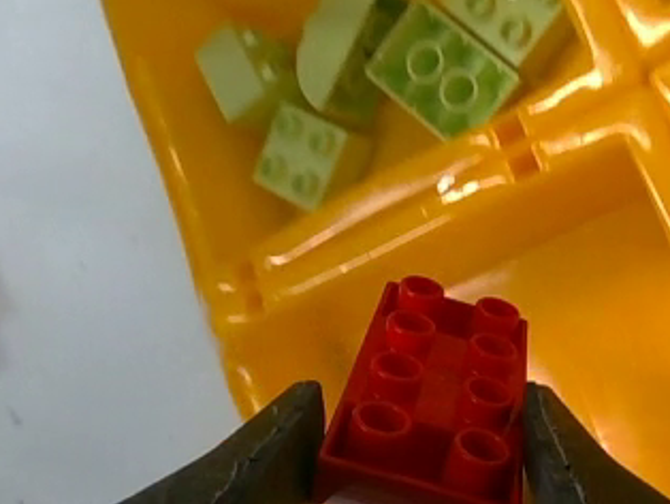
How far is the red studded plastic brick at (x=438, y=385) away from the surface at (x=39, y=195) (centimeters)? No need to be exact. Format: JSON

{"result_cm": 31}

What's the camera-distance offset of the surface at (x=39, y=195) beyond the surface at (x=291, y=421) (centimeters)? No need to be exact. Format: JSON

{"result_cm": 29}

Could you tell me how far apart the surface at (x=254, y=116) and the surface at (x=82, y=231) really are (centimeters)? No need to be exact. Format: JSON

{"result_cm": 12}

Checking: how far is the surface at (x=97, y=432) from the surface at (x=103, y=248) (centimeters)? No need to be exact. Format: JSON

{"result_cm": 8}

